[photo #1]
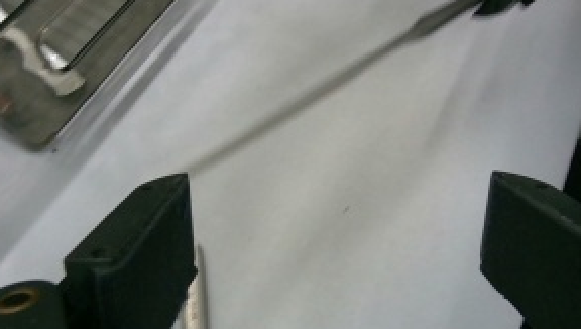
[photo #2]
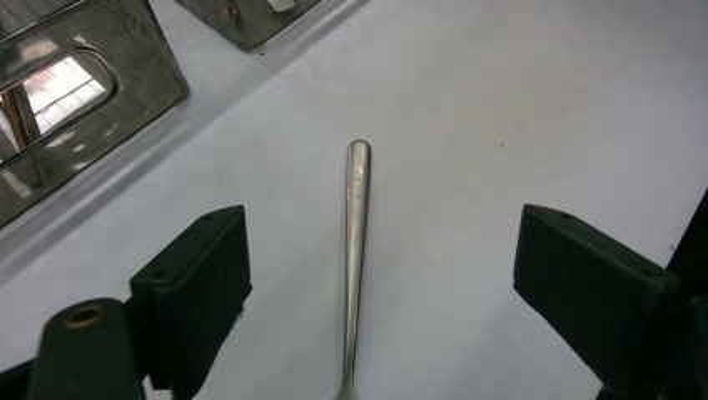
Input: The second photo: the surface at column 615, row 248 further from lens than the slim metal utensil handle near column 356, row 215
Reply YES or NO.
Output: NO.
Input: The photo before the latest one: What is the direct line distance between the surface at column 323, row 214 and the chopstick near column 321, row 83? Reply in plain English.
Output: As the crow flies, the surface at column 323, row 214 to the chopstick near column 321, row 83 is 84 mm.
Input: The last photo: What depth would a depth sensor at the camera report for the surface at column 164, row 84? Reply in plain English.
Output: From where the picture was taken, the surface at column 164, row 84 is about 196 mm away.
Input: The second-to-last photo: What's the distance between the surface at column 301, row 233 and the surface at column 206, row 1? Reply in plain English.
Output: The surface at column 301, row 233 and the surface at column 206, row 1 are 166 mm apart.
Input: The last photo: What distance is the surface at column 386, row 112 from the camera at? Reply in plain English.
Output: The camera is separated from the surface at column 386, row 112 by 221 mm.
